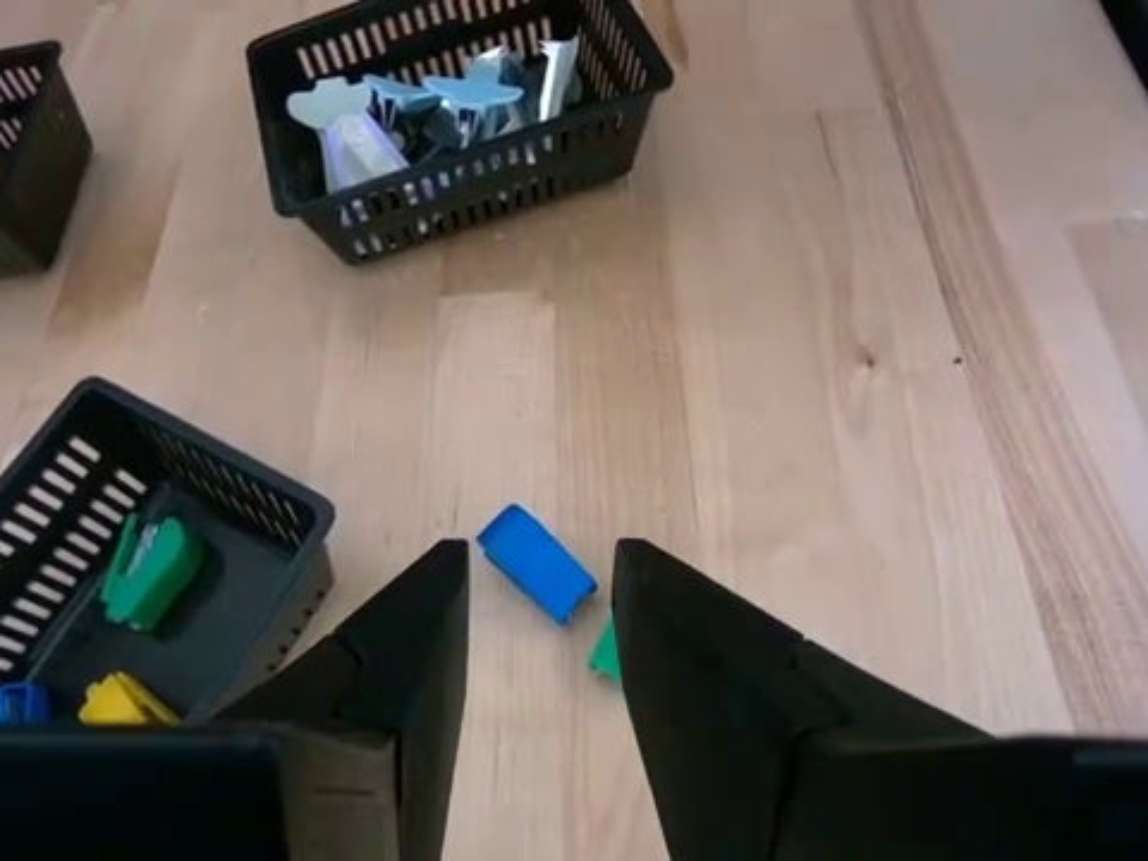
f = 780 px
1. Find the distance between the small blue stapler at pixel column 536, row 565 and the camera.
Somewhere near 24.5 cm.
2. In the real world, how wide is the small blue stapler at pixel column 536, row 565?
Maybe 2.0 cm.
